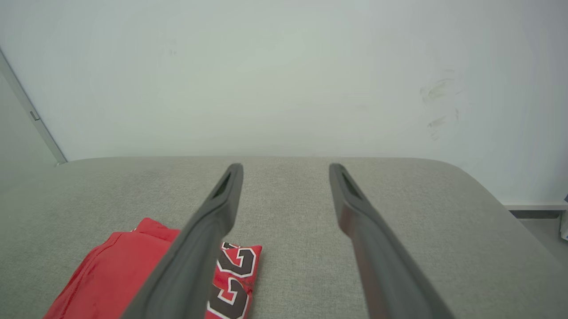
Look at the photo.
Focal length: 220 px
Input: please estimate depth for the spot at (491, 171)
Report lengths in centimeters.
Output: 66.4 cm.
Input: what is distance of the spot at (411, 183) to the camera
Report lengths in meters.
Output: 0.407 m.
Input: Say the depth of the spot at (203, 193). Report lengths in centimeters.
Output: 40.5 cm.
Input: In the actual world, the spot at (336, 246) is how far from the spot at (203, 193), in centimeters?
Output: 25.4 cm.
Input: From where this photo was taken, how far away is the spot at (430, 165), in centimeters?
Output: 47.9 cm.
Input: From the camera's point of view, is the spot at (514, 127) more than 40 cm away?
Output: Yes.
